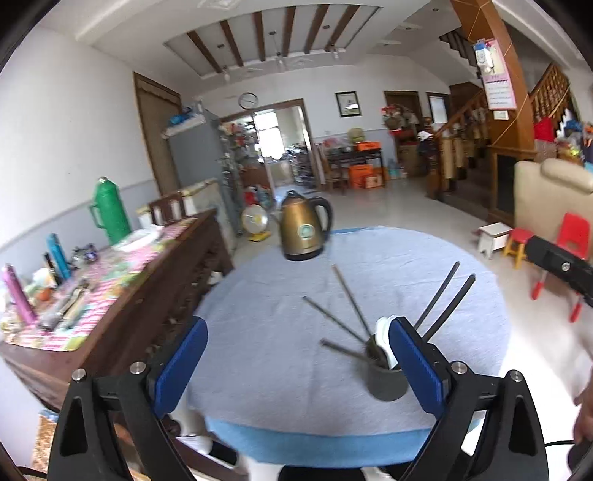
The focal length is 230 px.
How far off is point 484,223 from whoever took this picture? That's 197.6 centimetres.
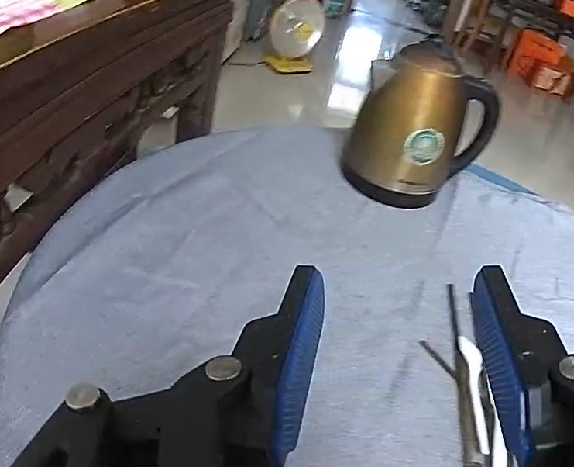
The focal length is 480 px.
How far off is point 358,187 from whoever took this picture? That's 66.9 centimetres.
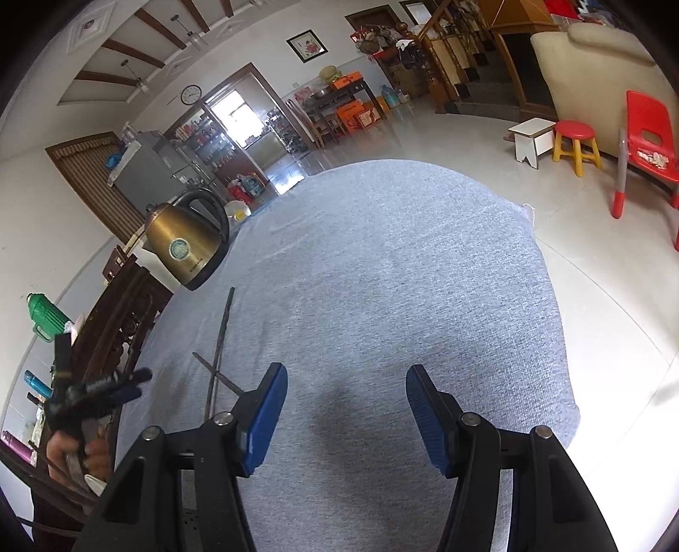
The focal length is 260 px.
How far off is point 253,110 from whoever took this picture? That's 338.4 centimetres.
